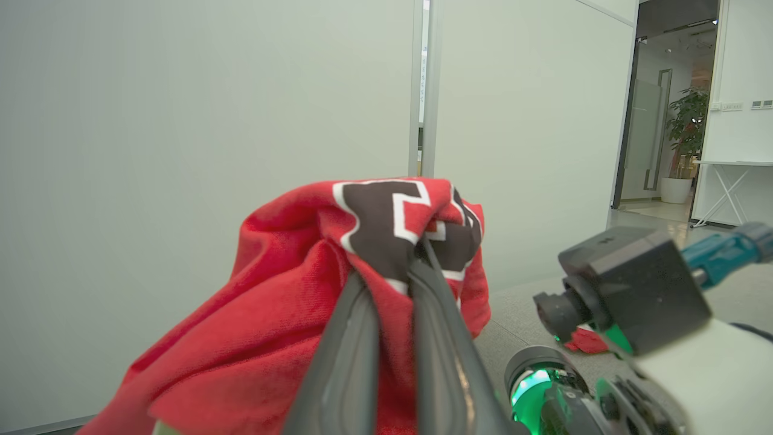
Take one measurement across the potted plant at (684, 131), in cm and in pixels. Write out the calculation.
Physical size ≈ 154.1 cm
Endpoints: (674, 203), (691, 88)
Apparent size = sqrt((691 - 674)^2 + (203 - 88)^2) = 116 px
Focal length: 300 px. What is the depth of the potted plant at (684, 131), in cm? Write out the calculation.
Depth = focal length * physical size / apparent size = 300 * 154.1 / 116 = 398.5 cm
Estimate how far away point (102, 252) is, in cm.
57.5
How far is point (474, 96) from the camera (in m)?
0.889
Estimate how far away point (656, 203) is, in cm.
405.0
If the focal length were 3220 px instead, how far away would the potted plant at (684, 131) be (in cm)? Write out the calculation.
Depth = focal length * physical size / apparent size = 3220 * 154.1 / 116 = 4277.6 cm
